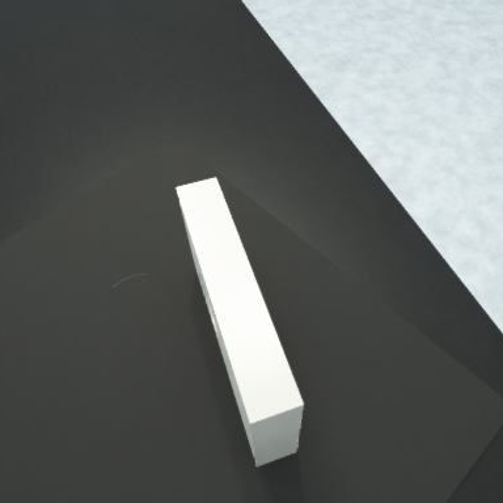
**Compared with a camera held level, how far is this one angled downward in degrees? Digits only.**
54

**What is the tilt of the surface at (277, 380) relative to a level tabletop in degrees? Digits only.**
0

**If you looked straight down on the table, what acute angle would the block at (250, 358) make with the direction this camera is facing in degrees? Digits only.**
14

